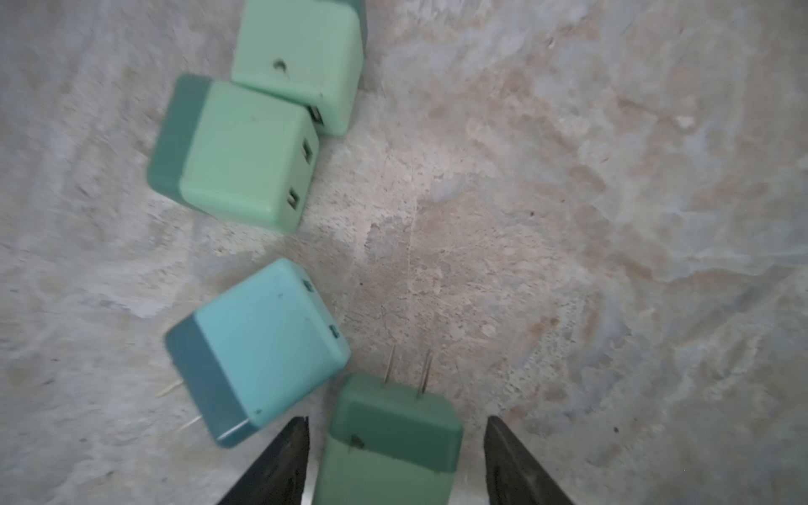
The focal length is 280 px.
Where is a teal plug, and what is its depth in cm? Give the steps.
Position in the image: (261, 346)
Endpoints: (221, 294), (291, 405)
Span in pixels = √((291 - 221)² + (405 - 294)²) = 131 px
True span ≈ 3.9 cm
Distance from the camera = focal length × true span / span in pixels = 280 × 3.9 / 131 = 8.3 cm
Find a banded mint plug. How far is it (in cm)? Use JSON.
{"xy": [240, 152], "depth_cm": 9.5}
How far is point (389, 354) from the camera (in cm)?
11.4
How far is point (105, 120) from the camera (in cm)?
12.2
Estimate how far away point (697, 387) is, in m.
0.116
